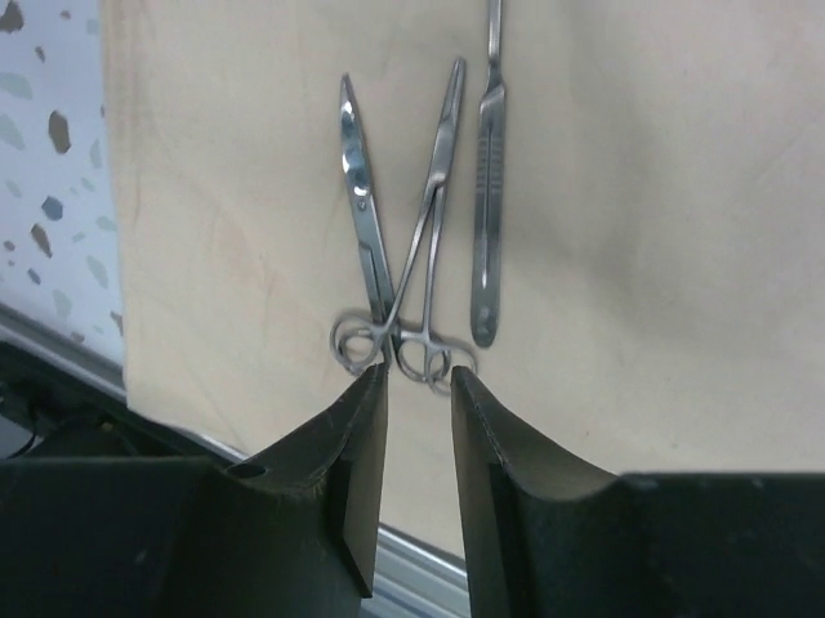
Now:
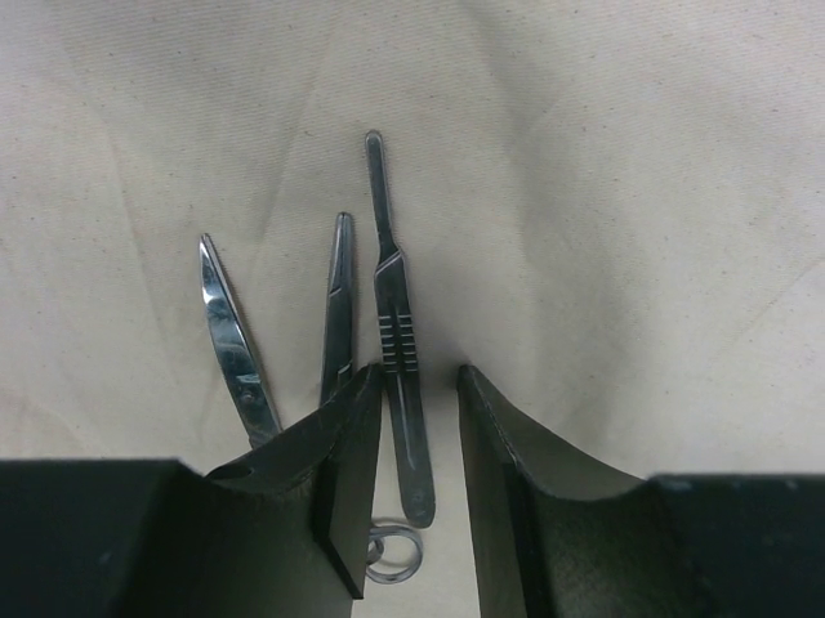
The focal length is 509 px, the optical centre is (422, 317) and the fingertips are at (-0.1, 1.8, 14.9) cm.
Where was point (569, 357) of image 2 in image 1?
[613, 186]
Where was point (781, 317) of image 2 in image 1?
[799, 159]
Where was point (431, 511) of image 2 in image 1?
[492, 332]
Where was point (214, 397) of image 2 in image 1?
[339, 205]
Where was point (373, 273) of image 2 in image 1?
[478, 105]
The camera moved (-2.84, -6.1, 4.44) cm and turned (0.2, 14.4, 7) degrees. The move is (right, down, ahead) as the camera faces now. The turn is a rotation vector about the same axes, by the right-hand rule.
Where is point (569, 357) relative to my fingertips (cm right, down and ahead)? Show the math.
Same point in image 1: (613, 186)
Lens distortion: small
Corrected for the turn = (613, 186) rotated by (-0.2, -14.4, -7) degrees = (461, 182)
Disparity in y = 182 − 357 = -175 px
Pixels from centre = 182 − 317 = -135 px
Depth = (focal length × move down − pixels from centre × move ahead) / disparity = (509 × (-6.1) − (-135) × 4.44) / (-175) = (-3104.9 − (-599.4)) / (-175) = -2505.5 / (-175) = 14.3 cm
Right of the camera = (x − centre x) × depth / focal length = (569 − 422) × 14.3 / 509 = 4.1 cm
Down from the camera = (y − centre y) × depth / focal length = (357 − 317) × 14.3 / 509 = 1.1 cm
Offset = (right, down, depth) − fingertips = (4.1, 1.1, 14.3) − (-0.1, 1.8, 14.9) = (4.2, -0.7, -0.6) cm
Is that point where the fingertips would close? maybe
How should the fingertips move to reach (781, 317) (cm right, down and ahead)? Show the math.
Same point in image 1: (799, 159)
Lens distortion: small
Corrected for the turn = (799, 159) rotated by (-0.2, -14.4, -7) degrees = (611, 149)
Disparity in x = 611 − 781 = -170 px
Pixels from centre = 611 − 422 = 189 px
Depth = (focal length × move right − pixels from centre × move ahead) / disparity = (509 × (-2.84) − 189 × 4.44) / (-170) = (-1445.56 − 839.16) / (-170) = -2284.72 / (-170) = 13.4 cm
Right of the camera ≈ 9.6 cm
Down from the camera ≈ 0.0 cm
Offset = (right, down, depth) − fingertips = (9.6, 0.0, 13.4) − (-0.1, 1.8, 14.9) = (9.7, -1.8, -1.5) cm
Is that point where the fingertips would close? no
